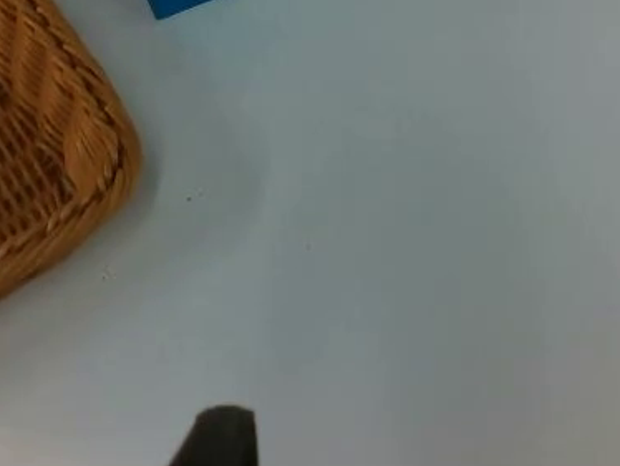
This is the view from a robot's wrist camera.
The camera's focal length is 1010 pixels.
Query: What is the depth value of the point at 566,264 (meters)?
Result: About 0.445 m.
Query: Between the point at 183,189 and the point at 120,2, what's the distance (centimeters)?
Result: About 11.4 cm.
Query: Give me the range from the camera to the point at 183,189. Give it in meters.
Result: About 0.467 m.
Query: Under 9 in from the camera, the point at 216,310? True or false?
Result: False.
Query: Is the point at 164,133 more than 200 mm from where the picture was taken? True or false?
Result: True.
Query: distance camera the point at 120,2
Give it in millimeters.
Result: About 513 mm.
